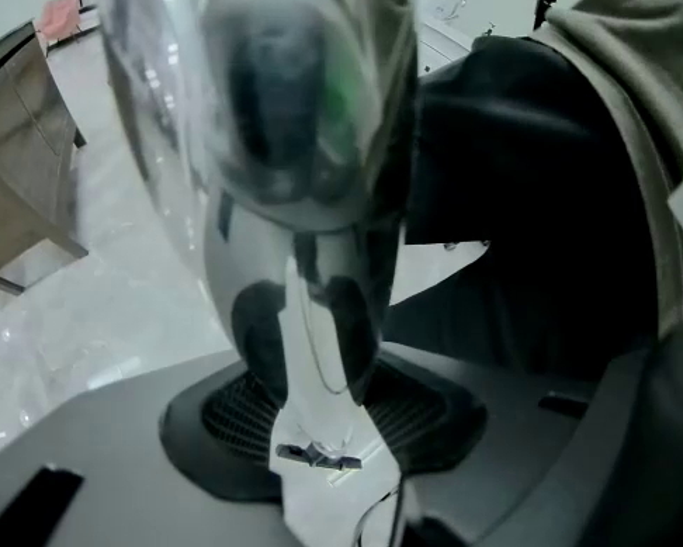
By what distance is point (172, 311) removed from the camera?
58.2 cm

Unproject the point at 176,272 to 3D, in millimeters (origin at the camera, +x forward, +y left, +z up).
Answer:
(623, 576, -12)

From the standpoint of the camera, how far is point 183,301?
606 mm

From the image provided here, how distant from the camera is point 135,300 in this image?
0.539m

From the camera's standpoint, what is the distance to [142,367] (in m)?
0.493

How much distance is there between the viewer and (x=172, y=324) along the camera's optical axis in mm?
571

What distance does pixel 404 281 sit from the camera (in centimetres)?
96.6

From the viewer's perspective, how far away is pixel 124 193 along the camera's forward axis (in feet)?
1.992

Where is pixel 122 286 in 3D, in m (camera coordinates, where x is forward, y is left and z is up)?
(0.530, 0.755, -0.075)

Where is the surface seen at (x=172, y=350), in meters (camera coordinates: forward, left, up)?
(0.549, 0.526, -0.266)

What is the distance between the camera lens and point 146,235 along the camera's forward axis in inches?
24.00

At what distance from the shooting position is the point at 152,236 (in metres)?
0.618
